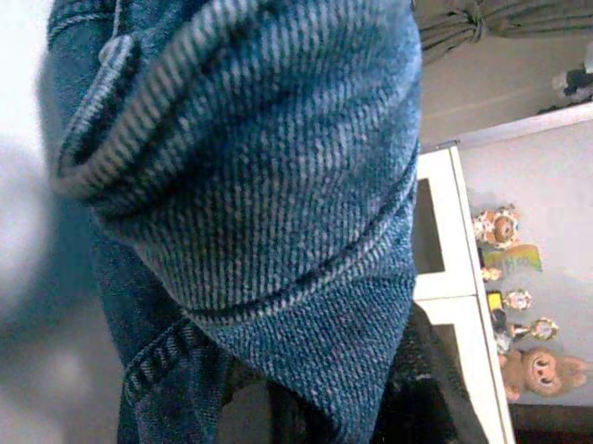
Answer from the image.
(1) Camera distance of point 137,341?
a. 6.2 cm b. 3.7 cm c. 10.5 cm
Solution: c. 10.5 cm
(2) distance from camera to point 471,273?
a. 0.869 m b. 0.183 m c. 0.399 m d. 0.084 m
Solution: a. 0.869 m
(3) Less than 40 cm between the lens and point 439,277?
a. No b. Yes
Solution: a. No
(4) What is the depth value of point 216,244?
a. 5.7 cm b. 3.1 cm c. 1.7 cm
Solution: a. 5.7 cm
